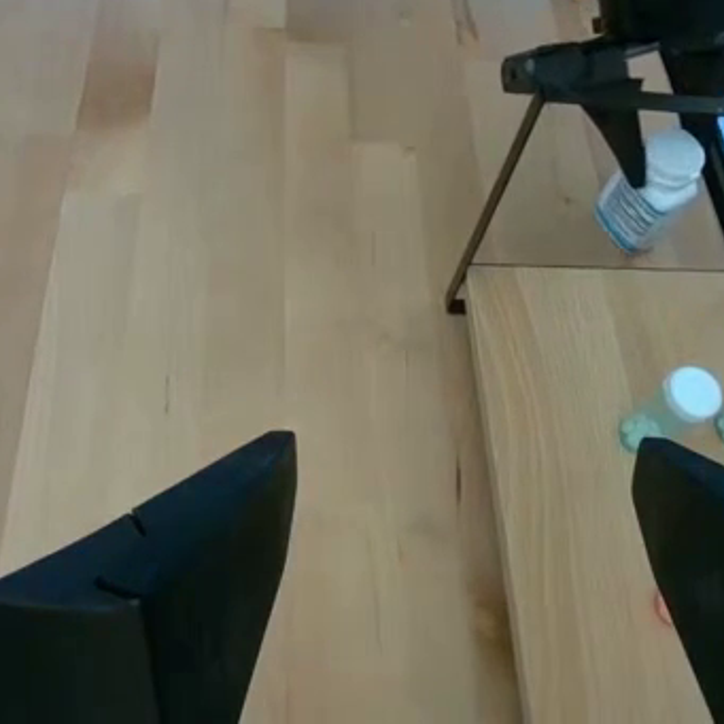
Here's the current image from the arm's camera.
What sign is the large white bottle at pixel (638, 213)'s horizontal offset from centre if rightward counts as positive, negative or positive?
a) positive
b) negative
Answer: a
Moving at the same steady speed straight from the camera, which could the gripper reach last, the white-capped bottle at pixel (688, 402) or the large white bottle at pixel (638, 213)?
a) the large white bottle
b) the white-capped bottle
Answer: a
